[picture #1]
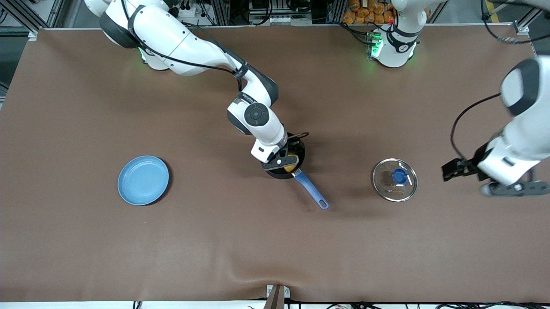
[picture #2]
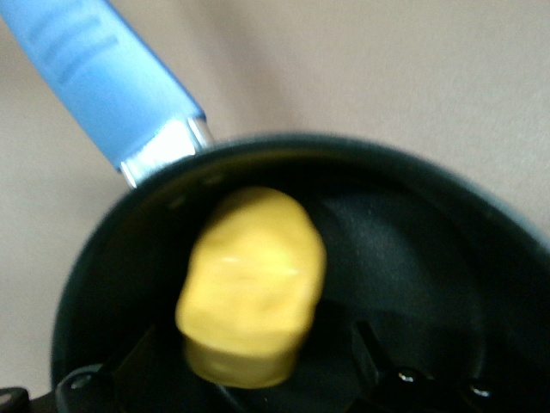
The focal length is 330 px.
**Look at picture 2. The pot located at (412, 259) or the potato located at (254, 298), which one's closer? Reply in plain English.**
The potato is closer to the camera.

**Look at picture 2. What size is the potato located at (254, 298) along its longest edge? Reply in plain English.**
7.6 cm end to end.

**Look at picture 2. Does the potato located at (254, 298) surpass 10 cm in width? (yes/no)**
No.

